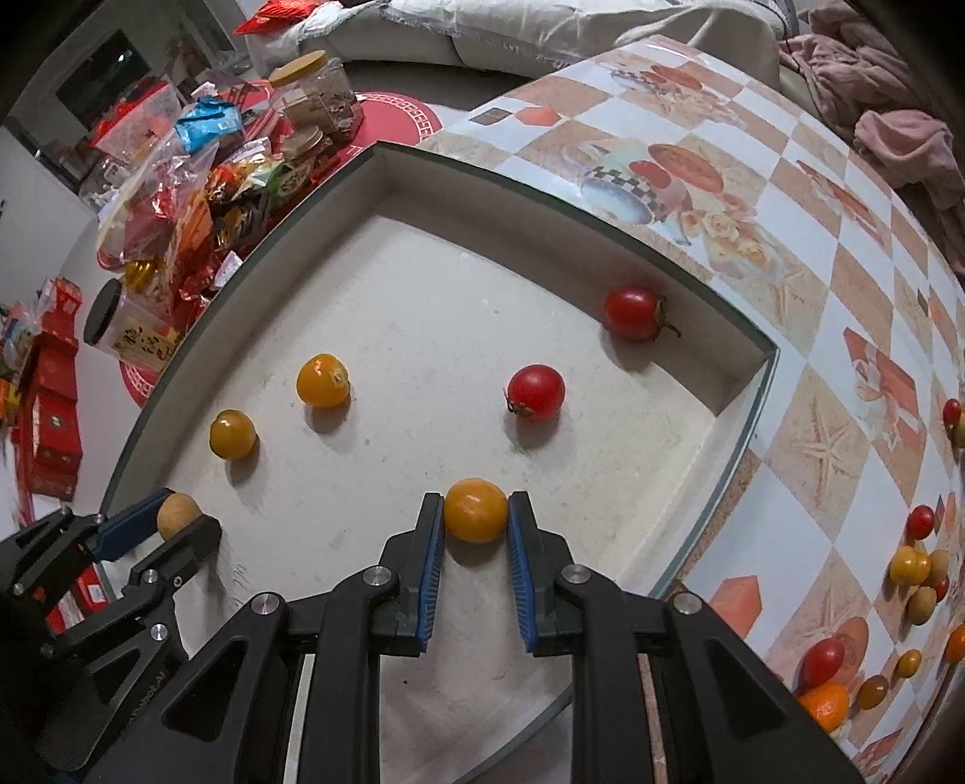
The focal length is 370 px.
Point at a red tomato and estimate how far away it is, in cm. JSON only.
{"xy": [537, 390], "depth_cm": 12.4}
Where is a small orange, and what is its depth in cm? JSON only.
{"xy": [323, 377], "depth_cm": 13.4}
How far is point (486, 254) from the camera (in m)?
0.161
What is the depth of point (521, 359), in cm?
14.5
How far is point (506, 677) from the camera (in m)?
0.113
